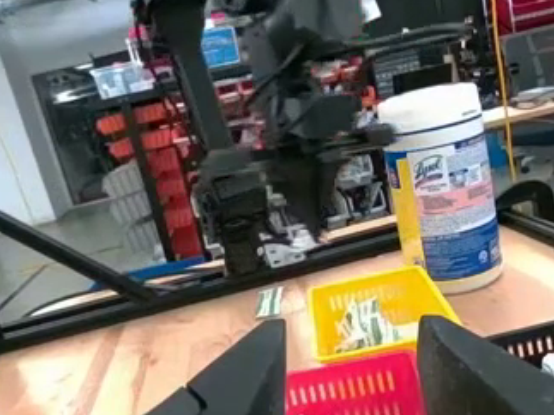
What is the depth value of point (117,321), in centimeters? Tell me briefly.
Looks like 74.3cm.
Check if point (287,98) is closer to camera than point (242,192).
Yes
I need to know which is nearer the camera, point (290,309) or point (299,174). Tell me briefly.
Point (299,174) is the nearer one.
